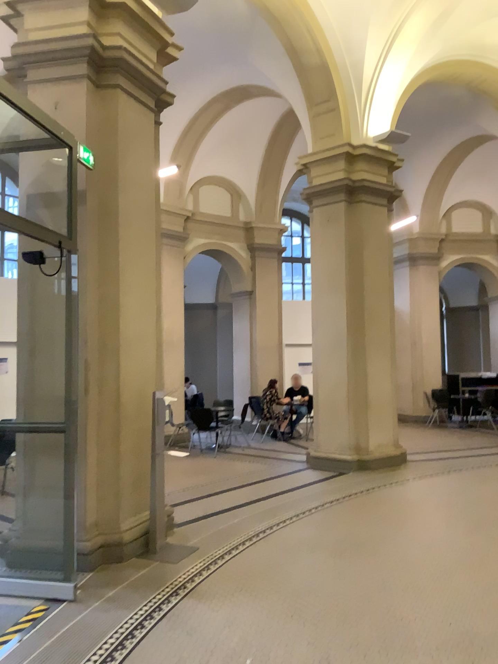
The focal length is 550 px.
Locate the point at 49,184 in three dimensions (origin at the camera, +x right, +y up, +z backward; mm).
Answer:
(-1645, 1195, -4539)

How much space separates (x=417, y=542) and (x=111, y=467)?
2.65 metres

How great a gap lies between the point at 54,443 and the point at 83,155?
91.9 inches

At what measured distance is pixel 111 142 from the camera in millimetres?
4836

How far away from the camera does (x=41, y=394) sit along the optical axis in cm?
450

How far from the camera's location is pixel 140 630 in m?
3.29

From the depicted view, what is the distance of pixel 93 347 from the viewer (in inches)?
181

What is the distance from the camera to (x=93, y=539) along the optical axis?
4.40 meters

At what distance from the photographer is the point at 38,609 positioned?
11.8 feet

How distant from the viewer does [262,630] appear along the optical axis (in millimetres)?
3260

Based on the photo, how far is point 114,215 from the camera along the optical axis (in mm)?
4824

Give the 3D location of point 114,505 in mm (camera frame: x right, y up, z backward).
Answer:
(-1132, -1463, -4613)

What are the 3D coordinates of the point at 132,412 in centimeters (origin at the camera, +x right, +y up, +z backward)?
(-102, -72, -481)

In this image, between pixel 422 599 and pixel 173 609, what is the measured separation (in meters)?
1.63

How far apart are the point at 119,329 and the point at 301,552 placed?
2395 millimetres

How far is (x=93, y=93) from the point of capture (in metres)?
4.62

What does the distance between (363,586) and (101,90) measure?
4.41 metres
